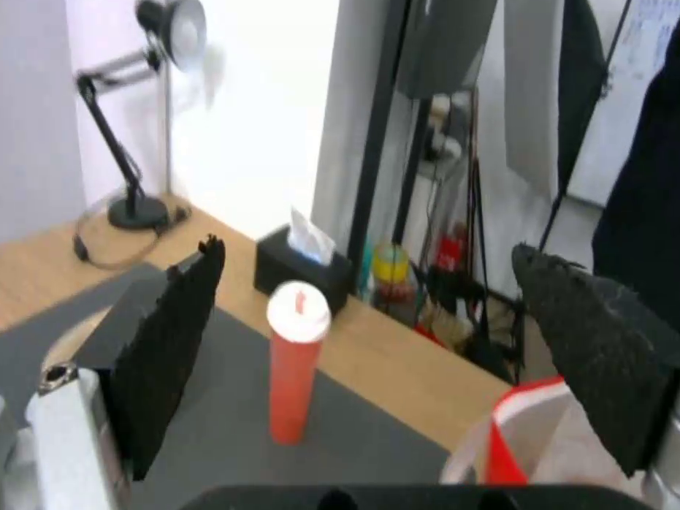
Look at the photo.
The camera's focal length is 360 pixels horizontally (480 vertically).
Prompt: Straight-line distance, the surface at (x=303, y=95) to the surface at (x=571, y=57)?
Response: My estimate is 126 cm.

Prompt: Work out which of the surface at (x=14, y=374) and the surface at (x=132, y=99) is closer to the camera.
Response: The surface at (x=14, y=374) is nearer.

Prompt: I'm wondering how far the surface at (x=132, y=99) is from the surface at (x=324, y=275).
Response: approx 78 cm

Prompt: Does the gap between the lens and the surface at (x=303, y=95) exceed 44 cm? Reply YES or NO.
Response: YES

